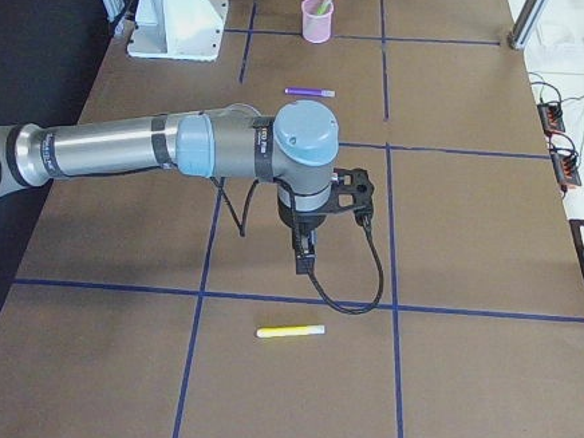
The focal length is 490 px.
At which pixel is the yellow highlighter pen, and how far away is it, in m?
(276, 330), 0.972 m
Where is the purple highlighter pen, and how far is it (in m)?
(323, 93), 1.335 m
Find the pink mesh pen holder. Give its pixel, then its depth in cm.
(316, 18), 138.2 cm
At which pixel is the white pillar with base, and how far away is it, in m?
(176, 19), 1.383 m
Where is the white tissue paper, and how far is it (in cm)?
(548, 32), 162.3 cm
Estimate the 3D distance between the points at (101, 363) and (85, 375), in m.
0.03
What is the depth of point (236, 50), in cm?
143.9
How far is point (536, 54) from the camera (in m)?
1.57
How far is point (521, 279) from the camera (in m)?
1.04
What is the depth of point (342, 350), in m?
0.96
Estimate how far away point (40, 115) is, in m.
1.28
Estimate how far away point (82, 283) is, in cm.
103.6
